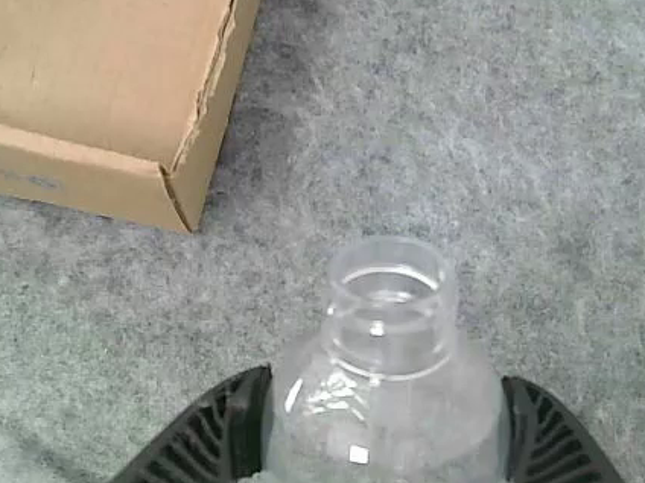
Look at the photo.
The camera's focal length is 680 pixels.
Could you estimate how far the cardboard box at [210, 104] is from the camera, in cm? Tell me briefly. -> Around 19.0 centimeters.
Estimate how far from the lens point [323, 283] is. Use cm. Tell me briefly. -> I'd say 22.0 centimeters.
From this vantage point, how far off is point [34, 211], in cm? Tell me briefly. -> Its depth is about 22.7 centimeters.
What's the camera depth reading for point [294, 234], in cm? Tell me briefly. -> It's 22.6 centimeters away.
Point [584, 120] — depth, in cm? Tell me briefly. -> About 24.2 centimeters from the camera.
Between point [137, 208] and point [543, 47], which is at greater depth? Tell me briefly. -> Point [543, 47] is further away.
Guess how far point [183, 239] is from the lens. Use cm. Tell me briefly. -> I'd estimate 22.5 centimeters.
